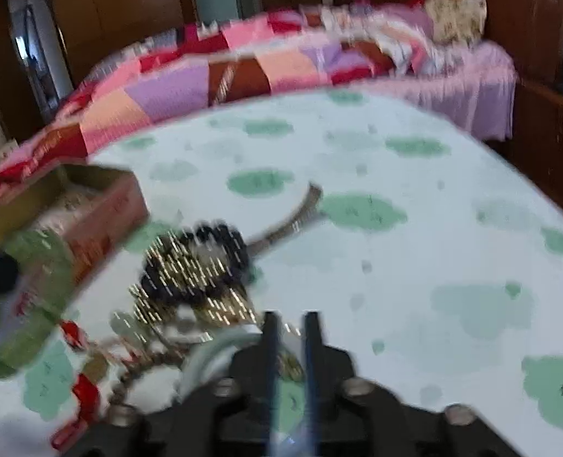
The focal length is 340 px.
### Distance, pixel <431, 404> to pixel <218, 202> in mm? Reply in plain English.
Measured in 3D, the distance from pixel <431, 404> to pixel <218, 202> is 241 millimeters.

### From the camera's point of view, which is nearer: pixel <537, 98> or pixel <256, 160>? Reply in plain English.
Of pixel <256, 160> and pixel <537, 98>, the one nearer the lens is pixel <256, 160>.

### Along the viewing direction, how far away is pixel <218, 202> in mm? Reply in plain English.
Pixel <218, 202> sits 305 millimeters from the camera.

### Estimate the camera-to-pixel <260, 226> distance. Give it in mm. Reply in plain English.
From the viewpoint of this photo, pixel <260, 226> is 270 millimeters away.

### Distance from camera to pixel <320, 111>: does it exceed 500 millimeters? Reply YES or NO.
NO

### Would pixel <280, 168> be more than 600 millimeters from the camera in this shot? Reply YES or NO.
NO

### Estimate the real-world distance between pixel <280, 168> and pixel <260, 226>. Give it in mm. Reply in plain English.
A string stretched from pixel <280, 168> to pixel <260, 226> would measure 87 millimeters.

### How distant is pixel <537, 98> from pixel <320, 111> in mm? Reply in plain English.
Going straight from pixel <320, 111> to pixel <537, 98> covers 1161 millimeters.

